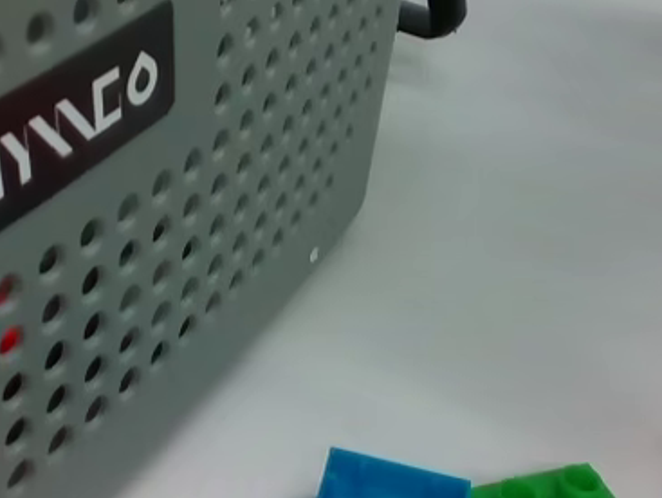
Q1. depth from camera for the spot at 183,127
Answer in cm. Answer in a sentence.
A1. The spot at 183,127 appears at a camera distance of 20.2 centimeters.

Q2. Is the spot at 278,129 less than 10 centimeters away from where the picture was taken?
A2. No

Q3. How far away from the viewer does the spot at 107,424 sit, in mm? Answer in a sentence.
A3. The spot at 107,424 is at a depth of 217 millimeters.

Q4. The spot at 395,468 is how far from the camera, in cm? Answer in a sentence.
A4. The spot at 395,468 is at a depth of 24.4 centimeters.

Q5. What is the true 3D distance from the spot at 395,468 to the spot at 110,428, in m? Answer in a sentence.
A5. In the real scene, the spot at 395,468 and the spot at 110,428 are separated by 0.064 meters, point to point.

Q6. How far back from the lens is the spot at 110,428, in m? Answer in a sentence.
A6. The spot at 110,428 has a depth from the camera of 0.219 meters.

